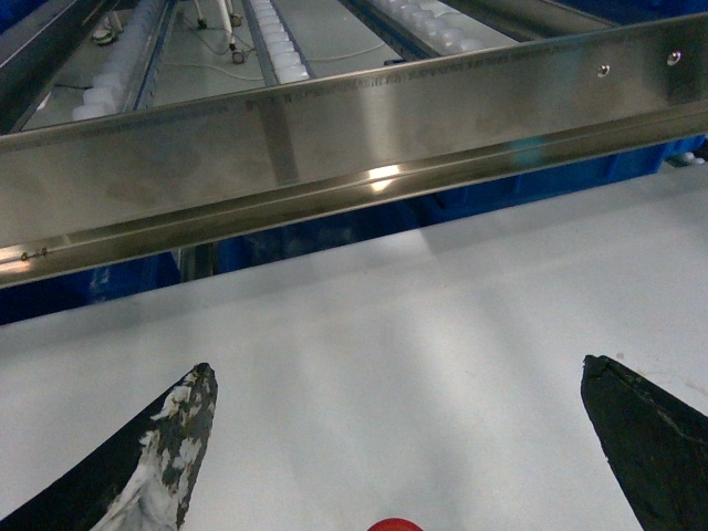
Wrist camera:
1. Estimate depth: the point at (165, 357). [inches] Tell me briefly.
The estimated depth of the point at (165, 357) from the camera is 13.6 inches.
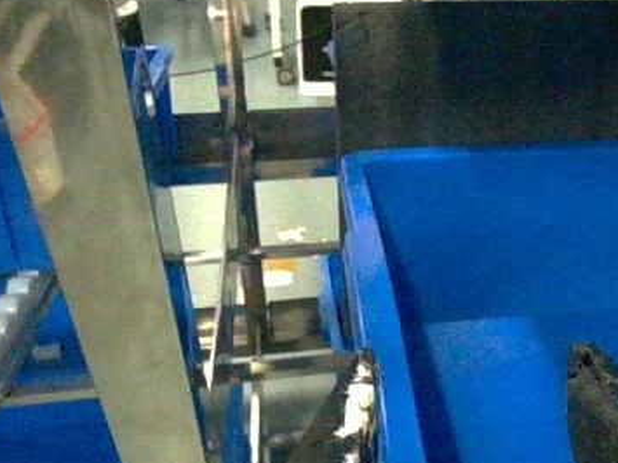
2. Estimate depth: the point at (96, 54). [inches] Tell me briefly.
The estimated depth of the point at (96, 54) from the camera is 8.2 inches.
